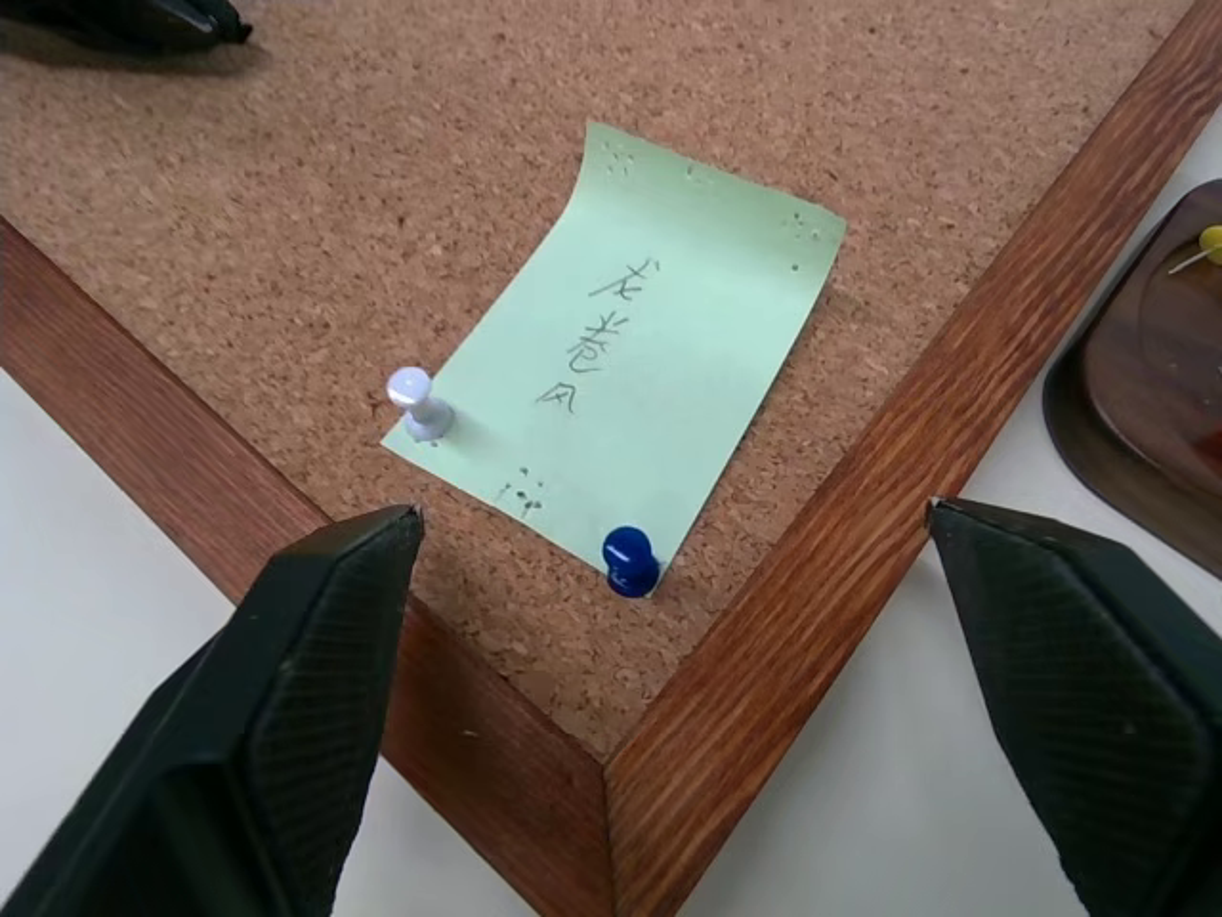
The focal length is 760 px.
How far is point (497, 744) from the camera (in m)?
0.100
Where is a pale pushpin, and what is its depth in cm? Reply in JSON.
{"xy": [426, 415], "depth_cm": 11.9}
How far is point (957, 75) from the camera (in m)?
0.170
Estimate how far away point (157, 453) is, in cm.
11.8
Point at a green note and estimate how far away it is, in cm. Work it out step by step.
Position in the image: (608, 383)
Edges: (516, 277), (753, 412)
Size in the image = sqrt((753 - 516)**2 + (412 - 277)**2) = 273 px
Actual size ~ 4.9 cm
Distance = focal length * actual size / size in the image = 760 * 4.9 / 273 = 13.6 cm
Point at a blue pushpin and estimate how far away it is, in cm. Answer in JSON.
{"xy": [634, 572], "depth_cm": 10.6}
